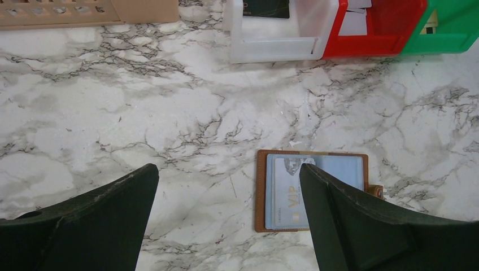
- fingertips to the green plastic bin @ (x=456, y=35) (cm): 40
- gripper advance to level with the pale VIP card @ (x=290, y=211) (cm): 5
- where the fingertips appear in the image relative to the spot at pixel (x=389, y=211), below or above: above
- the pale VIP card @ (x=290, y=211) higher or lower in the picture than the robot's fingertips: lower
